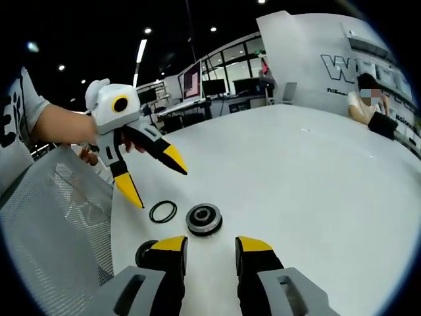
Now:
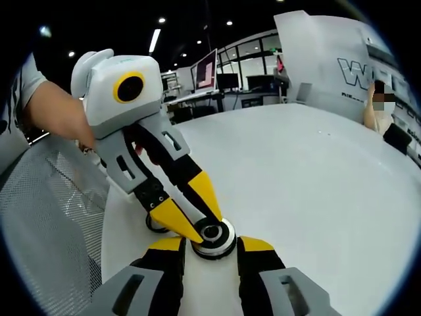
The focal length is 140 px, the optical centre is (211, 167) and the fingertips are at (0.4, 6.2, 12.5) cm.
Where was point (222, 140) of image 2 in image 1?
[210, 145]
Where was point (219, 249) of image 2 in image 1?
[209, 226]
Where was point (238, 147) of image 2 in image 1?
[225, 150]
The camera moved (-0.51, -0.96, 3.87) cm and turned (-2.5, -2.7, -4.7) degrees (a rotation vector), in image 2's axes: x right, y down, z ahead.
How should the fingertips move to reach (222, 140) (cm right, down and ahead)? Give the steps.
In image 1: (210, 145)
Lens distortion: small
With the camera's turn undone = (210, 145) rotated by (2.5, 2.7, 4.7) degrees = (219, 139)
Parallax in x = 219 - 222 = -3 px, too small to triangulate
Estimated depth ≈ 32.9 cm
Right of the camera ≈ 2.4 cm
Down from the camera ≈ -6.5 cm
Offset = (right, down, depth) - fingertips = (2.4, -6.5, 32.9) - (0.4, 6.2, 12.5) = (2.0, -12.7, 20.4) cm
If I closed now, would that point be between the fingertips? no
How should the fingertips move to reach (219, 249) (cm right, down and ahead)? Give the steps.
In image 1: (209, 226)
Lens distortion: too large to triangulate
Estimated depth ≈ 10.1 cm
Right of the camera ≈ 0.6 cm
Down from the camera ≈ 6.8 cm
Offset = (right, down, depth) - fingertips = (0.6, 6.8, 10.1) - (0.4, 6.2, 12.5) = (0.2, 0.6, -2.4) cm
If I closed now, would that point be between the fingertips? yes
